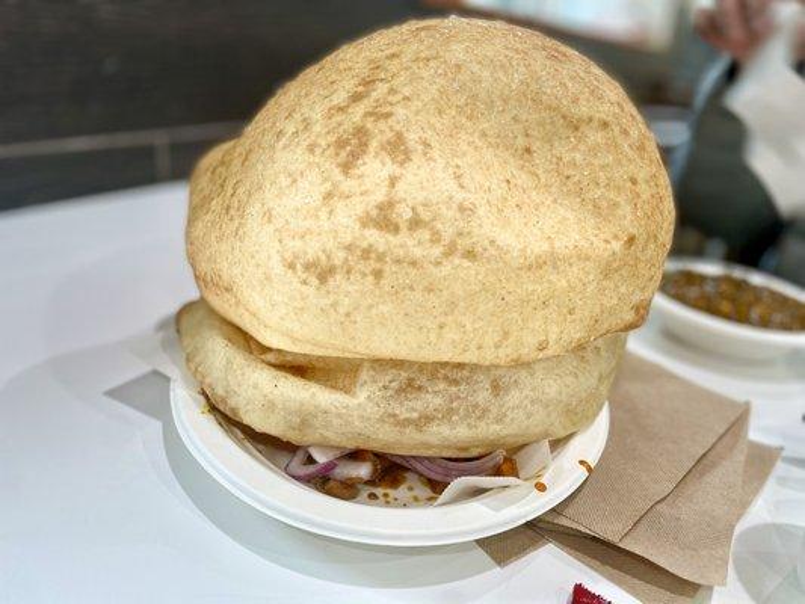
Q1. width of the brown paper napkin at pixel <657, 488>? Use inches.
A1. Maybe 4.5 inches.

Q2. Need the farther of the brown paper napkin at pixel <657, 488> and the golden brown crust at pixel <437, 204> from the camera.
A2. That would be the brown paper napkin.

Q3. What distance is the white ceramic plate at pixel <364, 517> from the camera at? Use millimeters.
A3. 474 millimeters.

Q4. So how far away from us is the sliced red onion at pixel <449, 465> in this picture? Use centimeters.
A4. Close to 53.5 centimeters.

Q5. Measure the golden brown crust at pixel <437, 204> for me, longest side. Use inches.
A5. Maybe 8.7 inches.

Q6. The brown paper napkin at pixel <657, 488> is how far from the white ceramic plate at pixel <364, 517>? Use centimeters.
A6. Approximately 17.1 centimeters.

